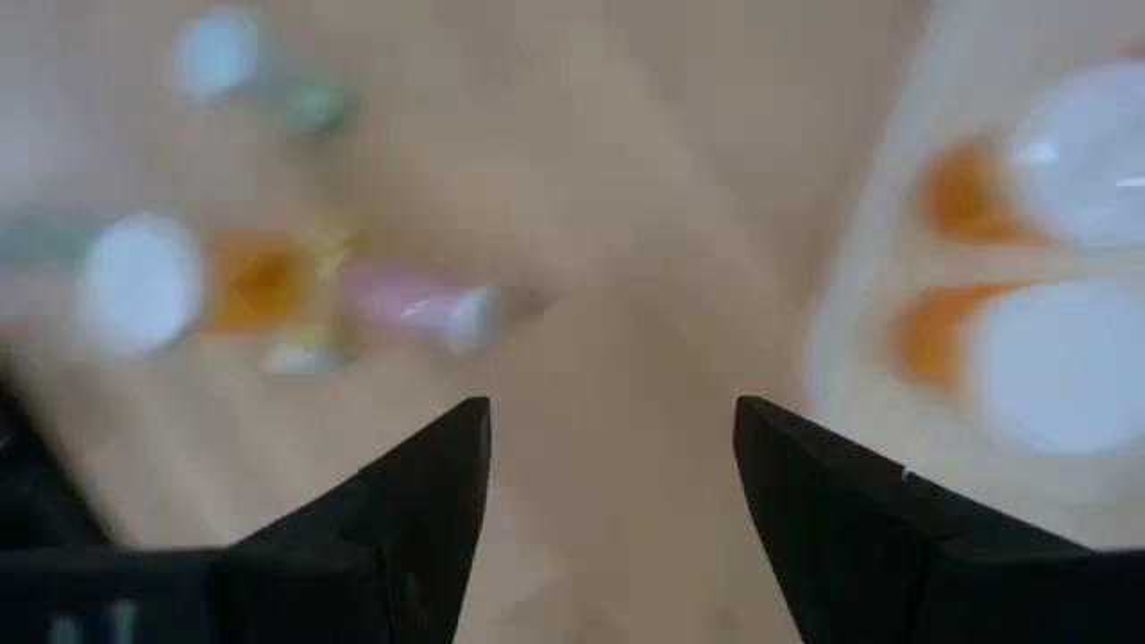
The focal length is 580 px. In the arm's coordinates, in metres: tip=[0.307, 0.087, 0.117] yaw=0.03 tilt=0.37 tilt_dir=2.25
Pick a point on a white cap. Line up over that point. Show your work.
White cap: at (140, 296)
Spot straight below the gripper: (672, 350)
Offset right in the picture ~ -0.175 m
Offset up in the picture ~ 0.021 m
Picture right, in the arm's axes = (cos(yaw), sin(yaw)) = (cos(0.03), sin(0.03)) = (1.000, 0.030)
Picture up, in the arm's axes = (-sin(yaw), cos(yaw)) = (-0.030, 1.000)
Move = offset right * picture right + offset up * picture up = -0.175 * (1.000, 0.030) + 0.021 * (-0.030, 1.000) = (-0.176, 0.016) m
New position = tip + move = (0.307, 0.087) + (-0.176, 0.016) = (0.131, 0.103) m
Distance to move = sqrt((-0.176)**2 + 0.016**2) = 0.177 m
Lined up already (within 0.02 m)? 0.177 >= 0.02, so no
